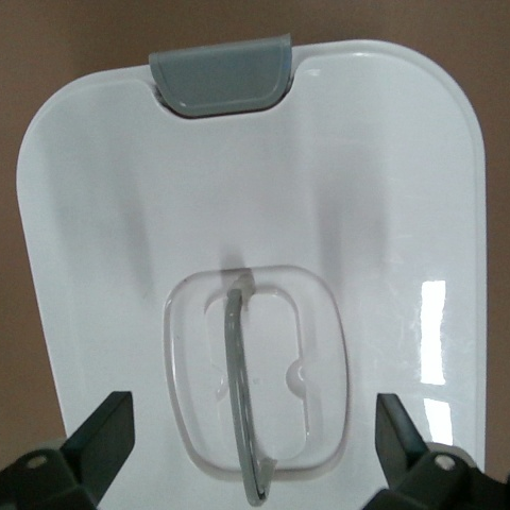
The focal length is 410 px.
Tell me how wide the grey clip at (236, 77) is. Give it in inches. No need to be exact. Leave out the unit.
1
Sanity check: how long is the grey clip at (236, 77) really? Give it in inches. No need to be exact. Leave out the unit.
2
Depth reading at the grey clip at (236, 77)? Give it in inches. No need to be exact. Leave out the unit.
7
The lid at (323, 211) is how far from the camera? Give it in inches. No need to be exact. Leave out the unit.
8
